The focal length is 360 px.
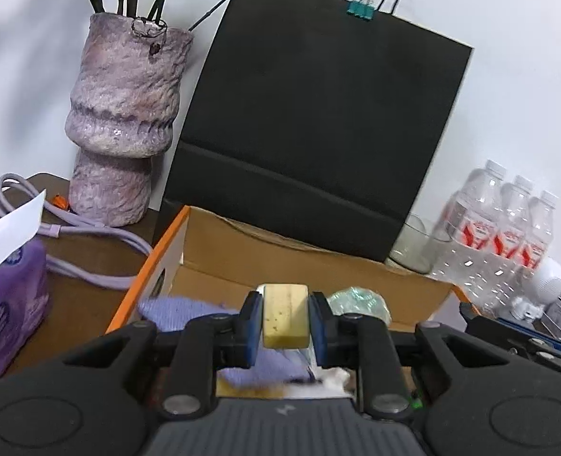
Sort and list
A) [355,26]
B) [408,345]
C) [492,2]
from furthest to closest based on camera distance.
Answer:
1. [492,2]
2. [355,26]
3. [408,345]

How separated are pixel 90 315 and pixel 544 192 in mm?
611

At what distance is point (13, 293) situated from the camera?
0.182 m

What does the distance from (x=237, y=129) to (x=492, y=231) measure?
0.371 meters

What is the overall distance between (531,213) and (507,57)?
24.2 cm

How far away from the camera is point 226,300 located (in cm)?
35.5

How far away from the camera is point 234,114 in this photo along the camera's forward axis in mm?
338

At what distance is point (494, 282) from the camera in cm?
47.8

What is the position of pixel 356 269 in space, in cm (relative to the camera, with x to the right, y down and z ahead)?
(8.2, 4.5, 37.8)

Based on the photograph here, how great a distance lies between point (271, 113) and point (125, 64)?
0.158 meters

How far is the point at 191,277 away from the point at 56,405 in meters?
0.318

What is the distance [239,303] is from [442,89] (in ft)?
0.983

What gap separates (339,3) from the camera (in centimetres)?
30.6

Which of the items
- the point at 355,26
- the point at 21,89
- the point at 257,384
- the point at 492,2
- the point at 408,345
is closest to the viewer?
the point at 408,345

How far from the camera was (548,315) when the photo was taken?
0.543 m

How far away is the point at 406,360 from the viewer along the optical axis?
0.093 m

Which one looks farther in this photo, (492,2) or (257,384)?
(492,2)

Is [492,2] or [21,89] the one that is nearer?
[492,2]

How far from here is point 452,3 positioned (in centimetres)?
36.7

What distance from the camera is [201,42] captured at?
1.291 ft

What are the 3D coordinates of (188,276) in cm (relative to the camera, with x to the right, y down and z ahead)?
(-9.7, 5.1, 36.5)

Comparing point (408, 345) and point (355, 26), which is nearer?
point (408, 345)

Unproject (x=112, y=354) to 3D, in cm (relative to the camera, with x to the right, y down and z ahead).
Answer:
(-4.3, 3.3, 8.0)
